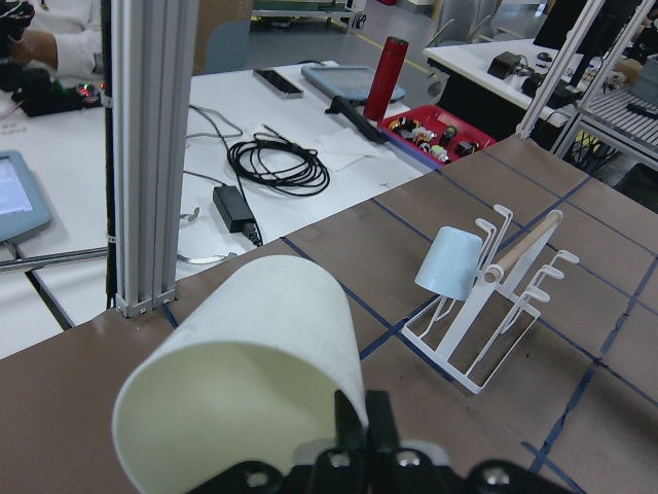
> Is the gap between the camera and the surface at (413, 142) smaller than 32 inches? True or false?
false
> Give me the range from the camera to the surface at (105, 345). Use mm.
Around 547 millimeters.
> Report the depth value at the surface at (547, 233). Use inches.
27.4 inches.
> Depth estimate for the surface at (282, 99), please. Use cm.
Estimated at 141.9 centimeters.
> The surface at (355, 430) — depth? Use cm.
Close to 13.0 centimeters.
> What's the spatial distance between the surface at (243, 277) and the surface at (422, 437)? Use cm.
Around 45.6 centimeters, point to point.
